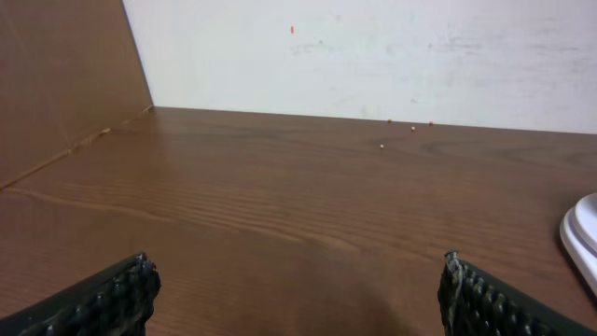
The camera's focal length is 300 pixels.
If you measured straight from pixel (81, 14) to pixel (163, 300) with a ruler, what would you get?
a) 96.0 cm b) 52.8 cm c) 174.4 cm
b
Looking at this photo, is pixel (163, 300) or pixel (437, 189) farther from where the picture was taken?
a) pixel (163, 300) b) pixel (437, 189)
b
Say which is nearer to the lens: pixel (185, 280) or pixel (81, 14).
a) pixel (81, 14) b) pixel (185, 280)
b
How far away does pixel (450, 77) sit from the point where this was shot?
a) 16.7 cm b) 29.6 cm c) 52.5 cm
c
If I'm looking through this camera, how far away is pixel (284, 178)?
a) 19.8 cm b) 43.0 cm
b
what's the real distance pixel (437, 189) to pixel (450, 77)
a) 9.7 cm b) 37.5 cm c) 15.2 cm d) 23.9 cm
d
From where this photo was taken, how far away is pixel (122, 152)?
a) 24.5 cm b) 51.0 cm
b
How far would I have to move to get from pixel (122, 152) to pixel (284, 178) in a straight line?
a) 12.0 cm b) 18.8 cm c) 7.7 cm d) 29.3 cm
d
